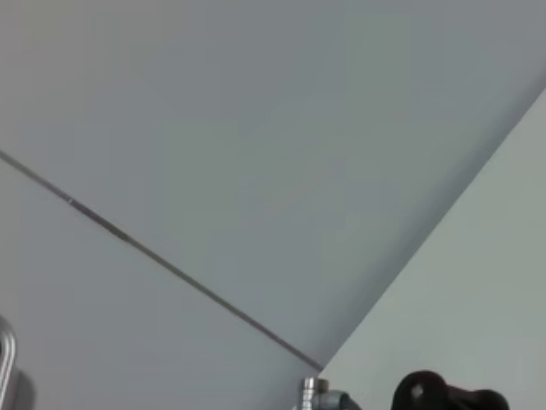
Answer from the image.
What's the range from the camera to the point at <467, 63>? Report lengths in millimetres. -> 739
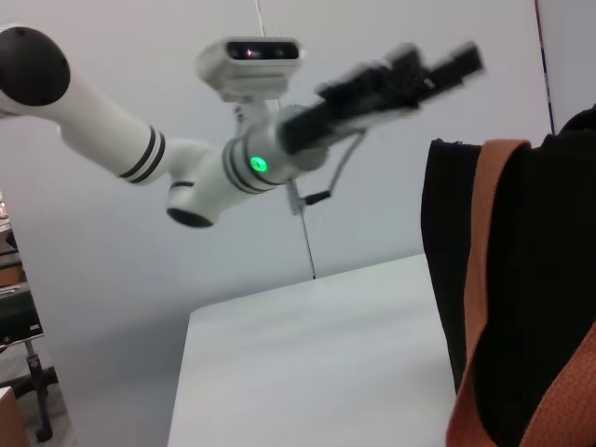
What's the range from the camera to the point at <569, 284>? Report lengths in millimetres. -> 245
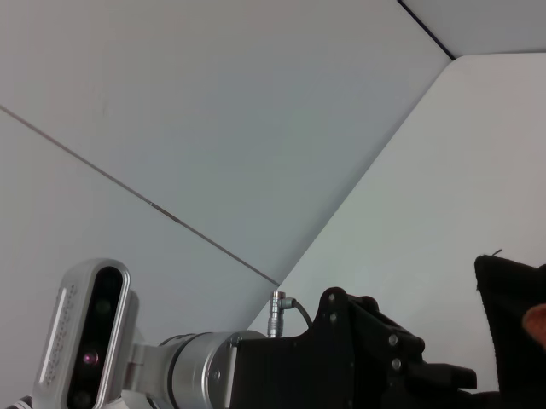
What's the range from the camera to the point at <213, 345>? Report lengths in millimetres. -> 319
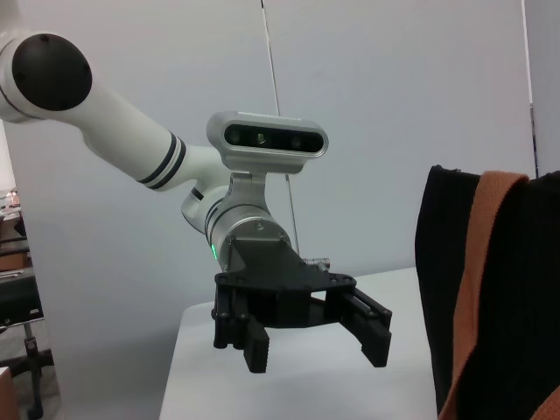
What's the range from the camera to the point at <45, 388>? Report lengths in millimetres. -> 2245
